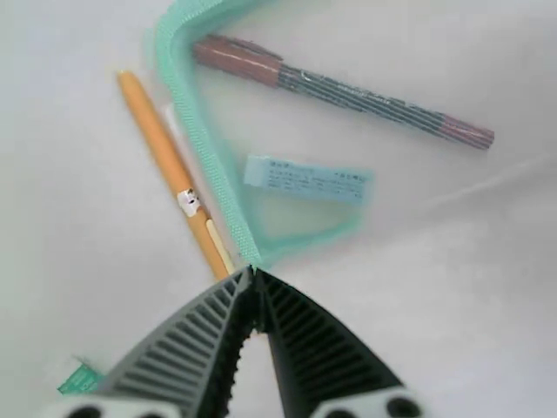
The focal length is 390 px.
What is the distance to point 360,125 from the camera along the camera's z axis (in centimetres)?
19.4

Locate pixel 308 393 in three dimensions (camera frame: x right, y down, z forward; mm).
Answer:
(6, 38, 81)

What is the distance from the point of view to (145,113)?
19.8 centimetres

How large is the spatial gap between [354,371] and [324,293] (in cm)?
13.7

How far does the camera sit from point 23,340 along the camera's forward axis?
25.9 cm

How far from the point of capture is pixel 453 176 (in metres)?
0.196

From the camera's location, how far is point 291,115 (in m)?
0.196

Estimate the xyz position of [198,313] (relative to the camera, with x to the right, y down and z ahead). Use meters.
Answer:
(-0.021, 0.027, 0.104)

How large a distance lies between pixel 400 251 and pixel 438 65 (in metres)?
0.093

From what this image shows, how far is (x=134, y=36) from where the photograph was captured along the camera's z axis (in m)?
0.195

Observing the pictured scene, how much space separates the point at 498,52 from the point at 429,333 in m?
0.148

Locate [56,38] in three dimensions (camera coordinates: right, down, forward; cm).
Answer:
(-11.3, -8.7, 20.0)

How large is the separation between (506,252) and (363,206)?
0.077m

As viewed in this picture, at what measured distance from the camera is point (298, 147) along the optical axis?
20.0 cm

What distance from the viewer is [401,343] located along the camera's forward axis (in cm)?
22.5

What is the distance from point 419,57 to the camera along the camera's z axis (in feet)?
0.599

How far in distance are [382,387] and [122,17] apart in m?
0.198

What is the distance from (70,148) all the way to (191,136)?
7.1 centimetres
